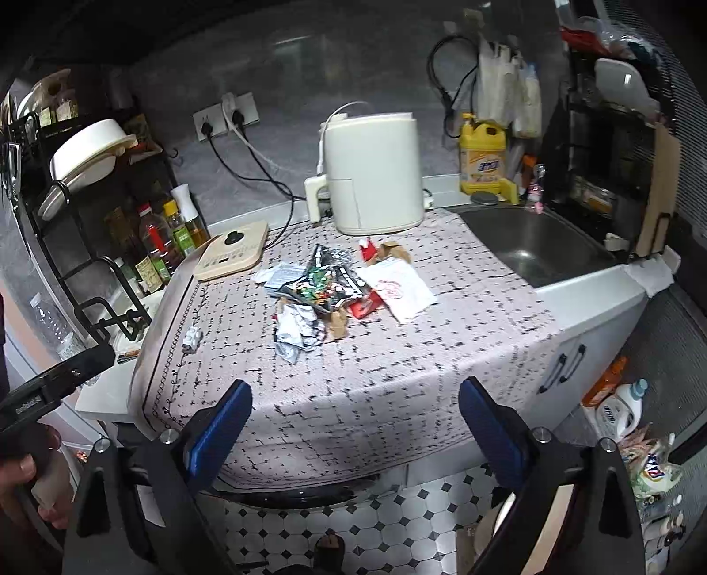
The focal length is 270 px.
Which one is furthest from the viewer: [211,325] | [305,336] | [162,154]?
[162,154]

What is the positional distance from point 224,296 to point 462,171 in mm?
700

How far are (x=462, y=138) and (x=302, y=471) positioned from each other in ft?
2.815

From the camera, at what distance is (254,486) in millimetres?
428

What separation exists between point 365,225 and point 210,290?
355mm

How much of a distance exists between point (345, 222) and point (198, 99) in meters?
0.534

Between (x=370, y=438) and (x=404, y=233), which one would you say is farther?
(x=404, y=233)

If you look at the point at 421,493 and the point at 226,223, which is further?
the point at 421,493

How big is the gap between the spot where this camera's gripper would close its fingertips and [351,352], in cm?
21.6

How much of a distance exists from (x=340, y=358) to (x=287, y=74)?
669mm

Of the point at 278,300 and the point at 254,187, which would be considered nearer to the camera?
the point at 278,300

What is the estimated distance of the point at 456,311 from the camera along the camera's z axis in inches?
14.43

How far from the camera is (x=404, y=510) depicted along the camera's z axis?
2.721 feet

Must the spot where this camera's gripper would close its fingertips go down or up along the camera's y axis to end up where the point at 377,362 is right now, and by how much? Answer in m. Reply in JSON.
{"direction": "down", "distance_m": 0.036}

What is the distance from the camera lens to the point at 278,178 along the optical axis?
66.7cm

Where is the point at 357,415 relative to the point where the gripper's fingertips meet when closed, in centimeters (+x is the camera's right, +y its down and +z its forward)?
(0.3, 10.6, 19.4)

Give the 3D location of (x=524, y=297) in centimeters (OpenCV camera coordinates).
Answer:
(25.9, -0.7, 35.3)

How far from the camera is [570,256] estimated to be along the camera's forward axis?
510 mm

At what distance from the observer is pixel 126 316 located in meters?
0.382

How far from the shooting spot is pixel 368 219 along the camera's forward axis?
21.12 inches

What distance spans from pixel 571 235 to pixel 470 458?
28.94 inches

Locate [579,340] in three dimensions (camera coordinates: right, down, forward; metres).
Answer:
(0.405, 0.068, 0.359)

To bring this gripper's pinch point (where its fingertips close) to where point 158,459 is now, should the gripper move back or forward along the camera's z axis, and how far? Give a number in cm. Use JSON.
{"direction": "back", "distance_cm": 7.3}

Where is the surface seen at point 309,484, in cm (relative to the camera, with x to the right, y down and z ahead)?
(-8.8, 36.5, 45.3)

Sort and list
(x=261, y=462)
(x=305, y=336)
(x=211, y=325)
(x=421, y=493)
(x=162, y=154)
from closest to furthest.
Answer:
(x=305, y=336) < (x=261, y=462) < (x=211, y=325) < (x=162, y=154) < (x=421, y=493)

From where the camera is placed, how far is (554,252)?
56.8cm

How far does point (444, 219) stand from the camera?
1.823 feet
